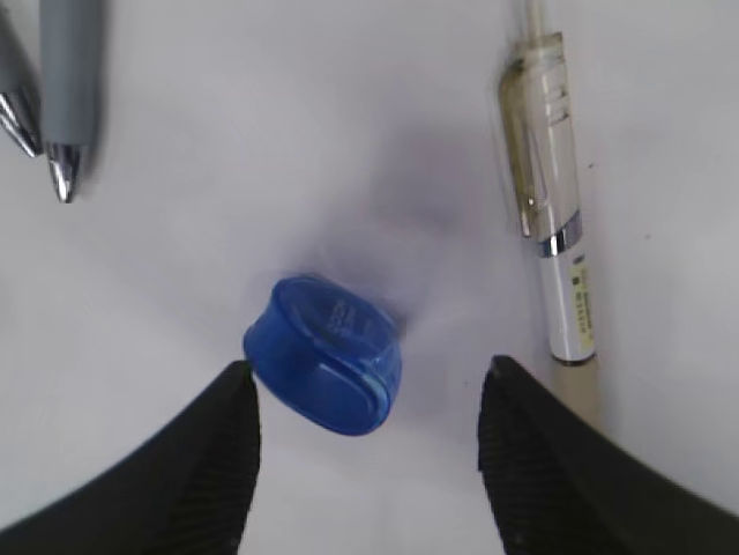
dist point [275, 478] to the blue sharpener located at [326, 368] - 7.6 cm
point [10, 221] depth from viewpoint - 15.5 cm
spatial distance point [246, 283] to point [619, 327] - 10.6 cm
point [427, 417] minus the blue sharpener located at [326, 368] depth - 4.6 cm
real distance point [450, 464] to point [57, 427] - 12.5 cm
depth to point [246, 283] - 16.0 cm
